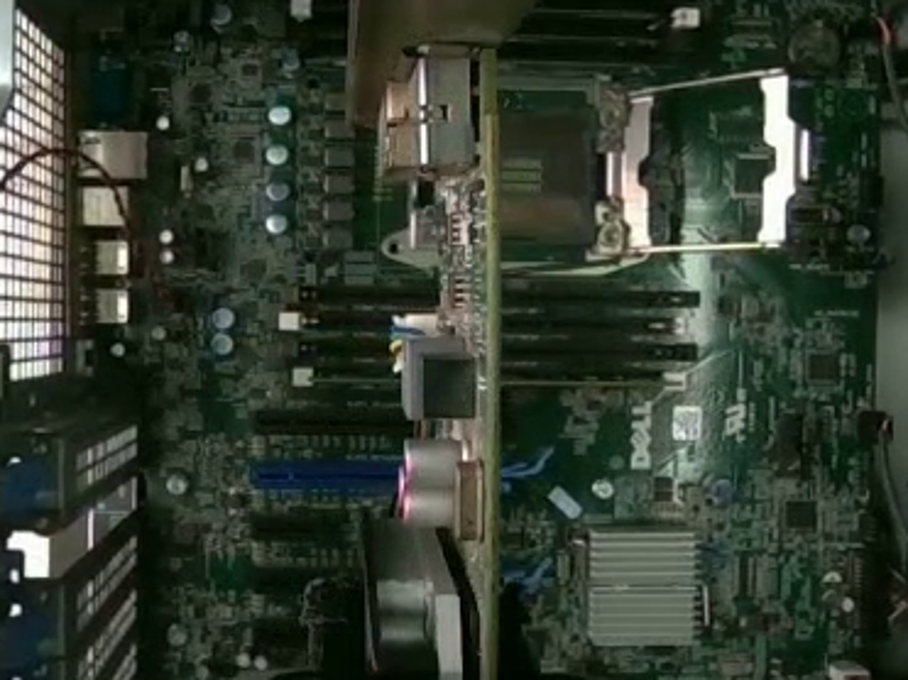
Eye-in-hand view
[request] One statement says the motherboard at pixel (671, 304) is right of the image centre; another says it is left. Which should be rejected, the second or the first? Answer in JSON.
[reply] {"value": "the second"}
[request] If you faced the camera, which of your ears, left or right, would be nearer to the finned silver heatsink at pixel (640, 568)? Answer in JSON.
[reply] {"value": "left"}
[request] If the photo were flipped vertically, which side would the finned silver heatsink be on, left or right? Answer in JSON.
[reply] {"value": "right"}
